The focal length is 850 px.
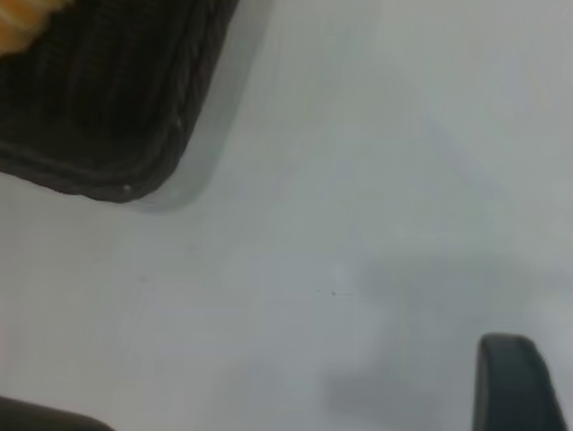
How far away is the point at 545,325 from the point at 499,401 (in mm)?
426

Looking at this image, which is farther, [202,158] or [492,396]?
[202,158]

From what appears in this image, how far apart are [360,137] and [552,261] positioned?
0.139 metres

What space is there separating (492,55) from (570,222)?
0.113 meters

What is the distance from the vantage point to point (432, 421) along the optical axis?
0.506 m

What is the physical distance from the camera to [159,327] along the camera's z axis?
51.5 centimetres

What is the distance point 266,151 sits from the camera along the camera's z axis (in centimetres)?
51.9

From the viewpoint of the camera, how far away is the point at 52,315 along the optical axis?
0.518 meters

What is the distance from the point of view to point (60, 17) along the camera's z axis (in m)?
0.517

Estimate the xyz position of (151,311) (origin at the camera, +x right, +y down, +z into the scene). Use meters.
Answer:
(-0.081, 0.058, 0.516)

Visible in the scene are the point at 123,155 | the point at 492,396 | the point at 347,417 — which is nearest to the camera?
the point at 492,396

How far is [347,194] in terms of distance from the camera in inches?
20.31

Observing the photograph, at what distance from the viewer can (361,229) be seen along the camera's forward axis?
0.514m

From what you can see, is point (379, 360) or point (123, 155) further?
point (379, 360)

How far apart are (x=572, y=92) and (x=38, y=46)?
32.5 cm

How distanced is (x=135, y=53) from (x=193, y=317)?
0.163 metres

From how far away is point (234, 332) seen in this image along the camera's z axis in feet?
1.684

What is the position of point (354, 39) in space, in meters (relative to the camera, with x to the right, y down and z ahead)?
(0.042, -0.109, 0.521)

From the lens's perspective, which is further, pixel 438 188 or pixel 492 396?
pixel 438 188

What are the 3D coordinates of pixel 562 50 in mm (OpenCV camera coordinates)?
(171, -102, 516)

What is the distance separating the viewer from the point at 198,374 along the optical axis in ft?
1.682

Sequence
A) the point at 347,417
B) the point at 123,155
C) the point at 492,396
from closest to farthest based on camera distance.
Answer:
1. the point at 492,396
2. the point at 123,155
3. the point at 347,417
